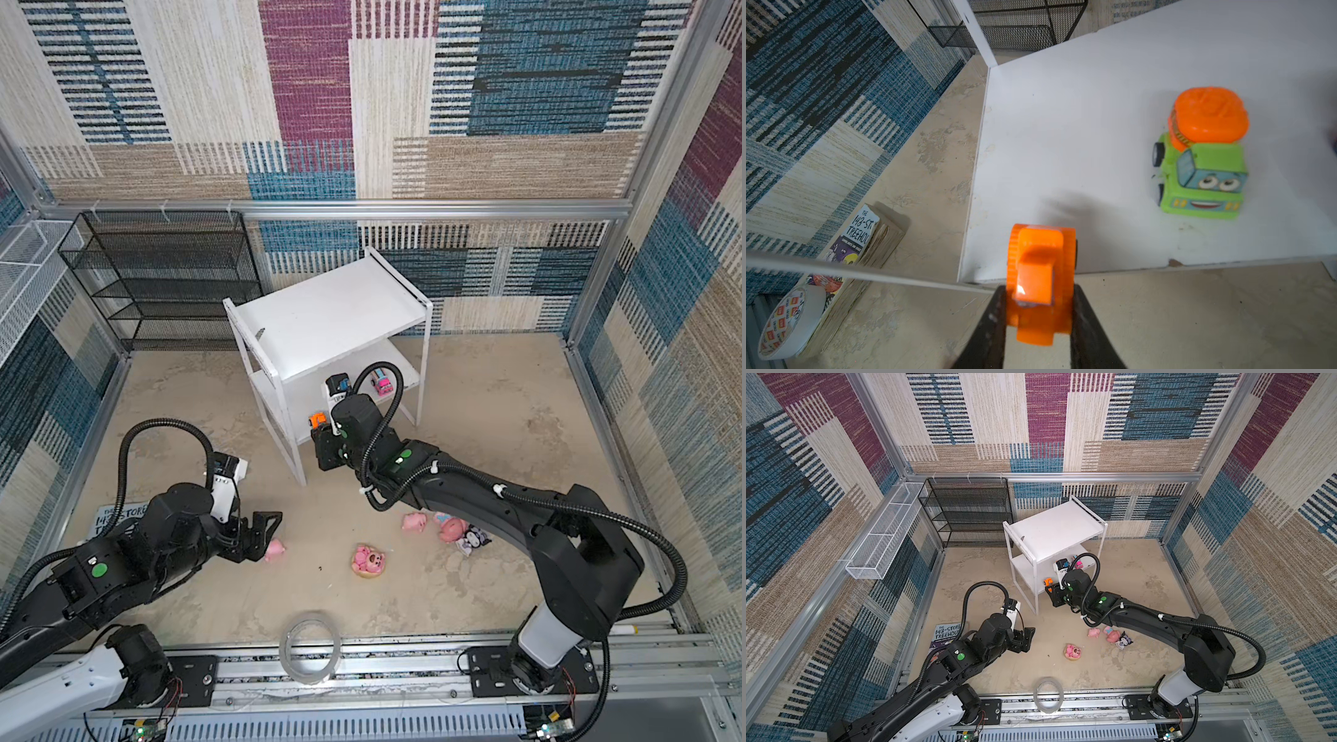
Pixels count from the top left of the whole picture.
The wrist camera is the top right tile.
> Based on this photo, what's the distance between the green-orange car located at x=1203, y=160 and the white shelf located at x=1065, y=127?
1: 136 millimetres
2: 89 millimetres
2
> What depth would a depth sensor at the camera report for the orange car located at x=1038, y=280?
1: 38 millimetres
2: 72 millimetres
2
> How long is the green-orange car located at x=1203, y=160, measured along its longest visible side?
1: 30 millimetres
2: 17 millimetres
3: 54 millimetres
3
